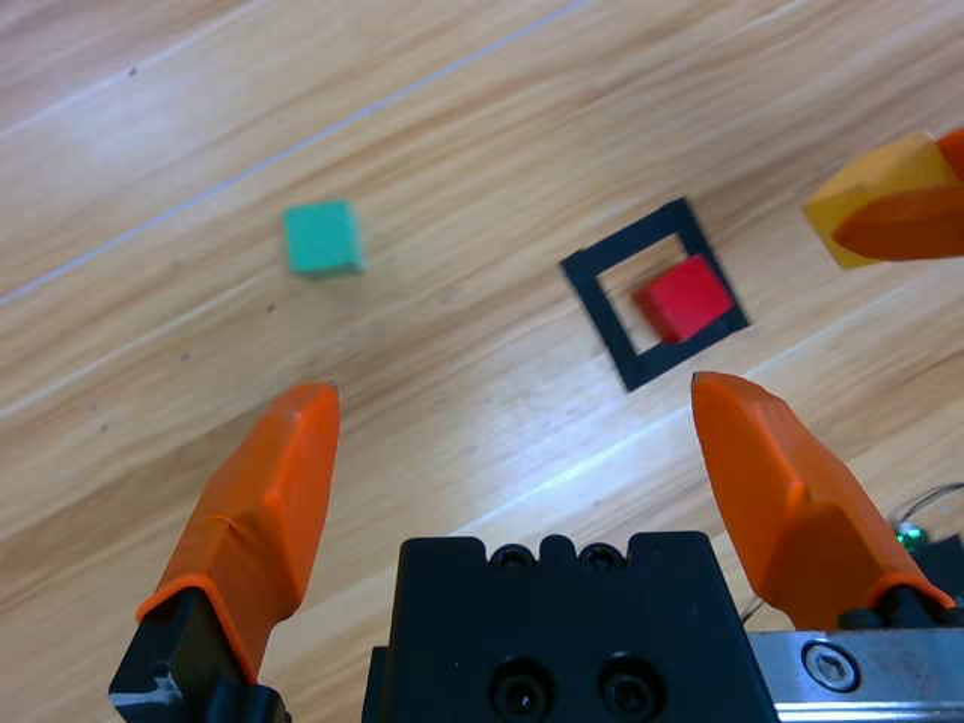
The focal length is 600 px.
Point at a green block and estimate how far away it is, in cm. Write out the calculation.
Pixel: (323, 232)
Edges: (288, 244), (359, 235)
Span in pixels = √((359 - 288)² + (244 - 235)²) = 72 px
Actual span ≈ 4.3 cm
Depth = focal length · actual span / span in pixels = 600 · 4.3 / 72 = 35.8 cm
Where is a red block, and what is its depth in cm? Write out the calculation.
Pixel: (687, 297)
Edges: (666, 273), (703, 328)
Span in pixels = √((703 - 666)² + (328 - 273)²) = 66 px
Actual span ≈ 4.2 cm
Depth = focal length · actual span / span in pixels = 600 · 4.2 / 66 = 38.2 cm
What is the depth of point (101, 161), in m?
0.399
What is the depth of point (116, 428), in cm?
39.8
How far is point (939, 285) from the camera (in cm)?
42.2
